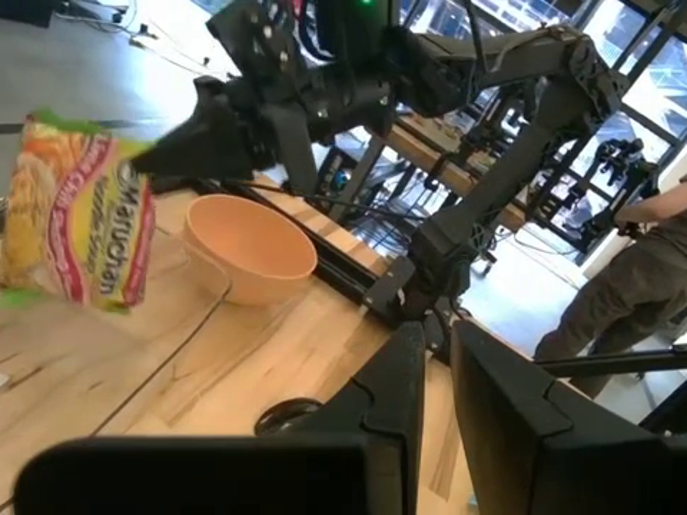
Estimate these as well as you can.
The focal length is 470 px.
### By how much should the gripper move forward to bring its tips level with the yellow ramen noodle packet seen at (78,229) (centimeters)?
Around 22.5 centimeters

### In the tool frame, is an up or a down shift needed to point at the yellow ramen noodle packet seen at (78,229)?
Down

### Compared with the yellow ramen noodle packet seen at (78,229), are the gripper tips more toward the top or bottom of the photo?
Bottom

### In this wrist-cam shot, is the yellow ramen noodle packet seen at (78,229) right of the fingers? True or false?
False

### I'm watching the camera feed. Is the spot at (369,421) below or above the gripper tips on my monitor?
Below

